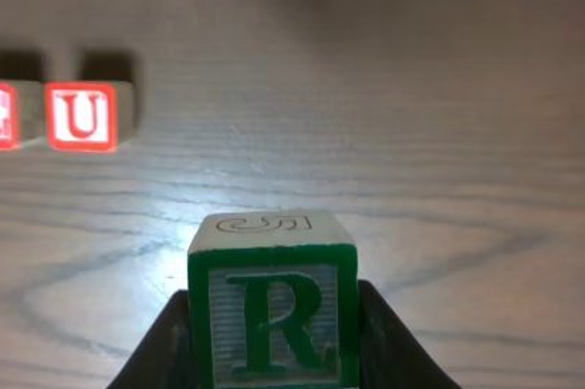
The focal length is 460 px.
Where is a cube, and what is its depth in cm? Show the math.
Position in the image: (271, 260)
Edges: (191, 306), (357, 299)
Span in the image = sqrt((357 - 191)^2 + (306 - 299)^2) = 166 px
True span: about 2.8 cm
Distance = focal length * true span / span in the image = 460 * 2.8 / 166 = 7.8 cm
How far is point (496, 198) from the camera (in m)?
0.24
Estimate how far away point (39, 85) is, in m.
0.23
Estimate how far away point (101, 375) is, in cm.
26.5
